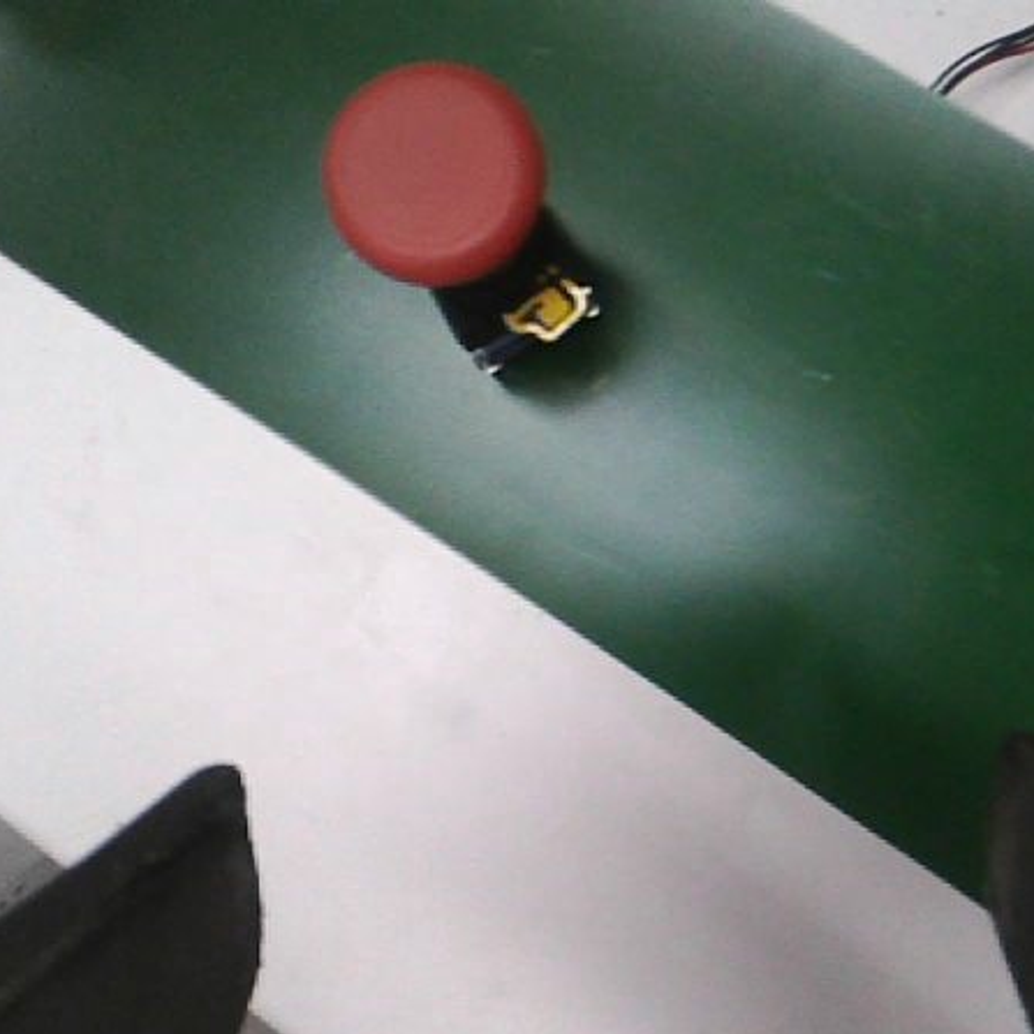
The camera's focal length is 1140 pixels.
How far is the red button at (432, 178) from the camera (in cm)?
16.9
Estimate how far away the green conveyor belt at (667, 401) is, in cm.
25.5
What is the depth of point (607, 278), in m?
0.261
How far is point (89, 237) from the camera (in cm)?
27.6
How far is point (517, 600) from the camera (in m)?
0.329
